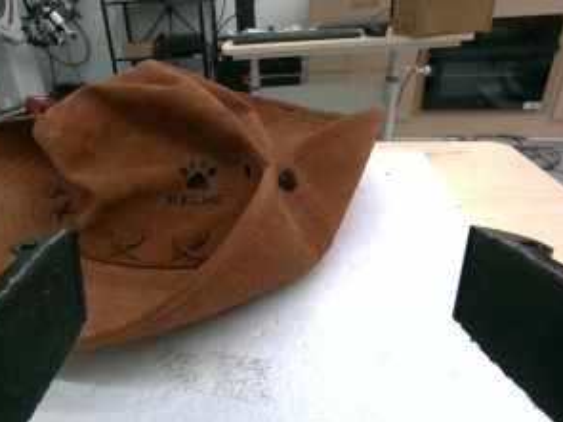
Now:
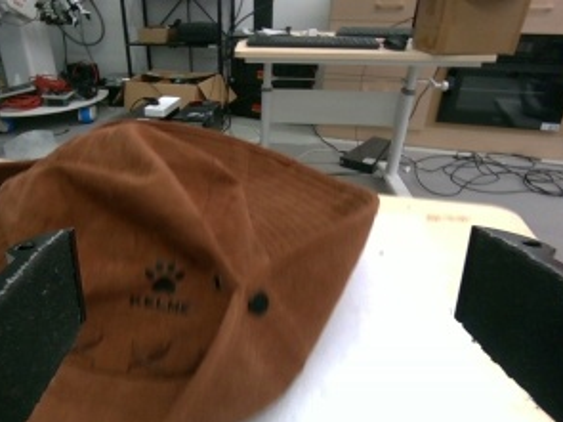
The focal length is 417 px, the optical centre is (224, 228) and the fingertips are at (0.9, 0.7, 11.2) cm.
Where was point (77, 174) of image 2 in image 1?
[111, 91]
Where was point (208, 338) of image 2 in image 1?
[243, 209]
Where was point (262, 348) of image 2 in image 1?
[295, 218]
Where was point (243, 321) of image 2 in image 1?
[276, 191]
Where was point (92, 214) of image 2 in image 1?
[126, 130]
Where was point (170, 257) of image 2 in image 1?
[202, 157]
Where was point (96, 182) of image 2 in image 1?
[130, 94]
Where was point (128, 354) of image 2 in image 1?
[169, 248]
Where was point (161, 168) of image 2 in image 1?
[186, 79]
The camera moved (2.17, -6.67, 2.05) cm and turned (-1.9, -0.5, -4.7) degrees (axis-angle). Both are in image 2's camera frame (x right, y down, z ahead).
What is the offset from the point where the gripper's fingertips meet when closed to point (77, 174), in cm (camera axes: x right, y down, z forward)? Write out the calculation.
Same point in image 1: (111, 91)
Lens distortion: small
Without the rotation = (111, 91) rotated by (1.9, 0.5, 4.7) degrees = (126, 67)
Parallax in y = 67 − 174 = -107 px
Pixels from centre = 67 − 228 = -161 px
Depth = (focal length × move down − pixels from centre × move ahead) / parallax = (417 × (-6.67) − (-161) × 2.05) / (-107) = (-2781.39 − (-330.05)) / (-107) = -2451.34 / (-107) = 22.9 cm
Right of the camera = (x − centre x) × depth / focal length = (77 − 224) × 22.9 / 417 = -8.1 cm
Down from the camera = (y − centre y) × depth / focal length = (174 − 228) × 22.9 / 417 = -3.0 cm
From the fingertips = (right, down, depth) − fingertips = (-8.1, -3.0, 22.9) − (0.9, 0.7, 11.2) = (-9.0, -3.7, 11.7) cm
Is that point where the fingertips would close? no
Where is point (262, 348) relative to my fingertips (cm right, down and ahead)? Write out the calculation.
Same point in image 1: (295, 218)
Lens distortion: small
Without the rotation = (295, 218) rotated by (1.9, 0.5, 4.7) degrees = (300, 210)
Parallax in y = 210 − 348 = -138 px
Pixels from centre = 210 − 228 = -18 px
Depth = (focal length × move down − pixels from centre × move ahead) / parallax = (417 × (-6.67) − (-18) × 2.05) / (-138) = (-2781.39 − (-36.9)) / (-138) = -2744.49 / (-138) = 19.9 cm
Right of the camera = (x − centre x) × depth / focal length = (262 − 224) × 19.9 / 417 = 1.8 cm
Down from the camera = (y − centre y) × depth / focal length = (348 − 228) × 19.9 / 417 = 5.7 cm
From the fingertips = (right, down, depth) − fingertips = (1.8, 5.7, 19.9) − (0.9, 0.7, 11.2) = (0.9, 5.0, 8.7) cm
Is that point where the fingertips would close? no
